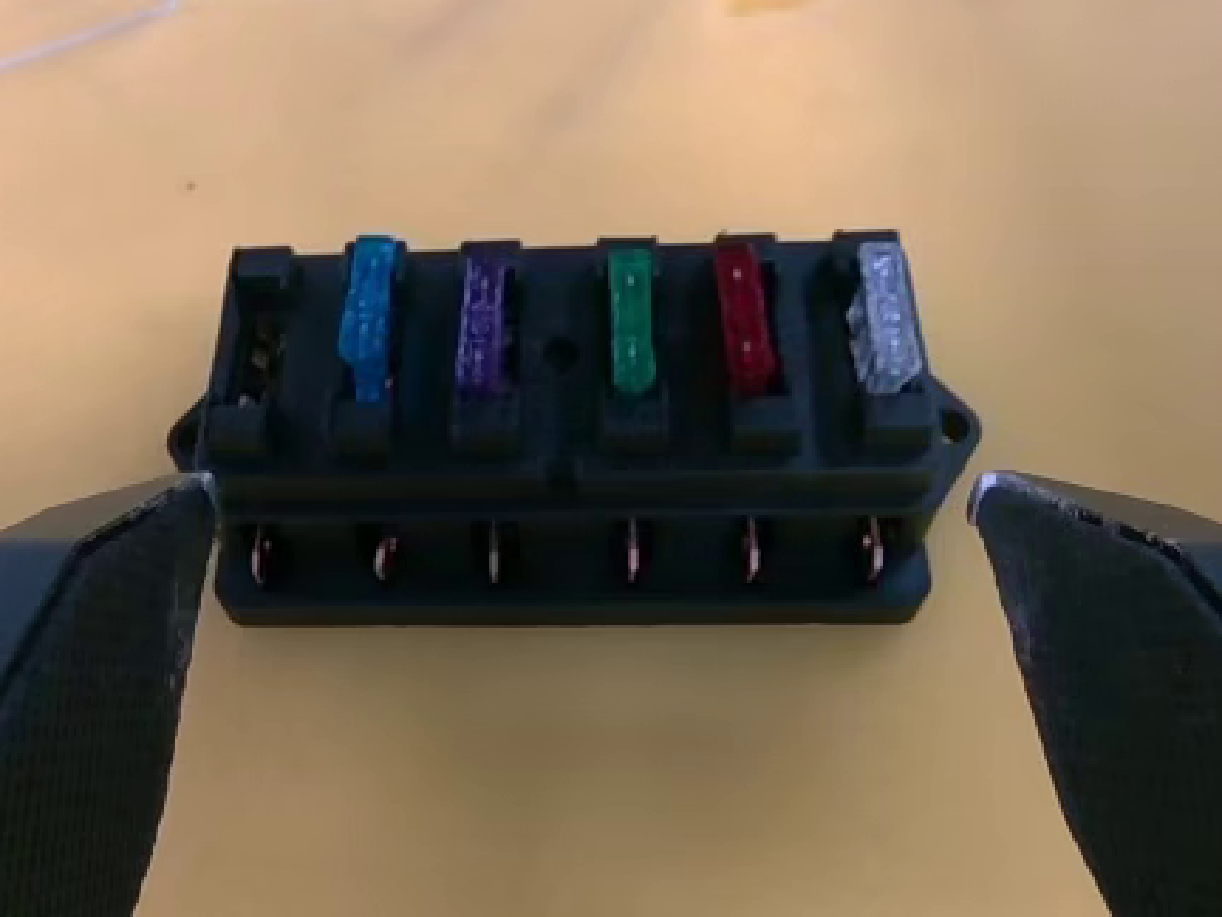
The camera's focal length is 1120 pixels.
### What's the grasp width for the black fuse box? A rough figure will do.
roughly 47mm

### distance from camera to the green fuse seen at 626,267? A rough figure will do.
roughly 132mm

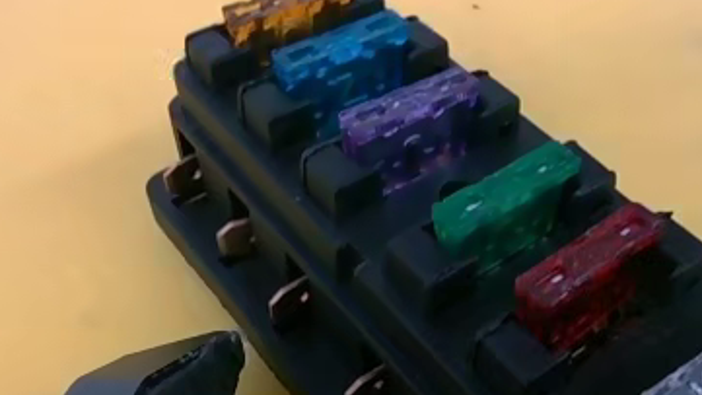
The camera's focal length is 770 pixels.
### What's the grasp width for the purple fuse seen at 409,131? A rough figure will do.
roughly 11mm

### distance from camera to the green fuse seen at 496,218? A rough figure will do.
roughly 87mm

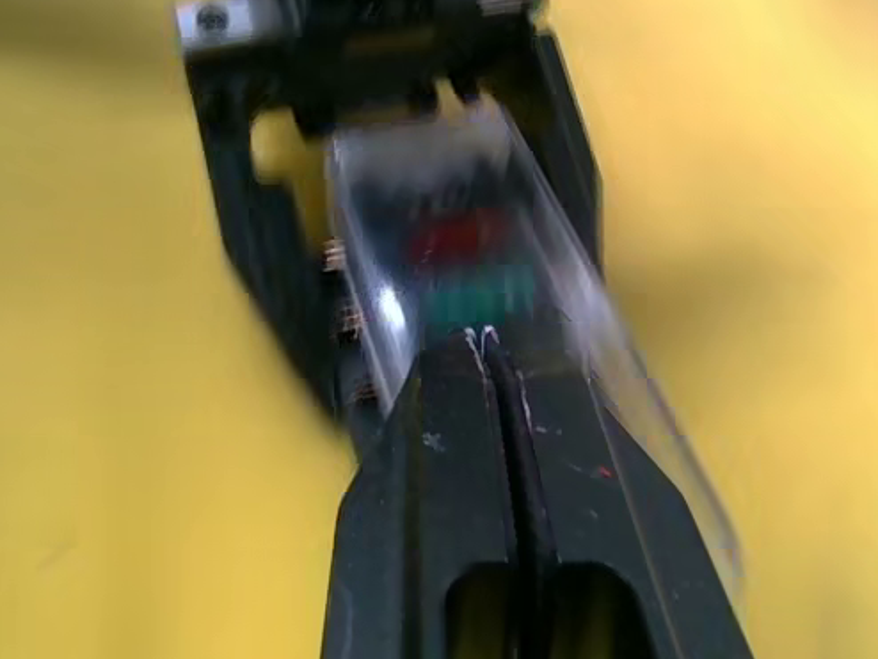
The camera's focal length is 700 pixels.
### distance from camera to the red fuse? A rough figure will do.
roughly 127mm

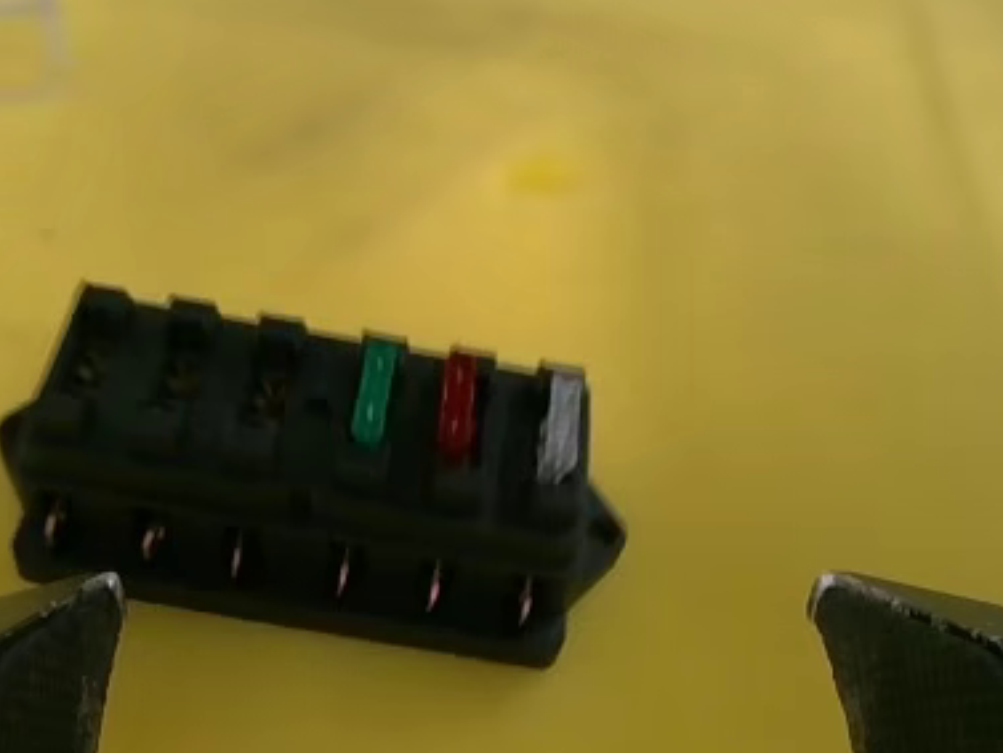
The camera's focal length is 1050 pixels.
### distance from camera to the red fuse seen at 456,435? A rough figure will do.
roughly 153mm

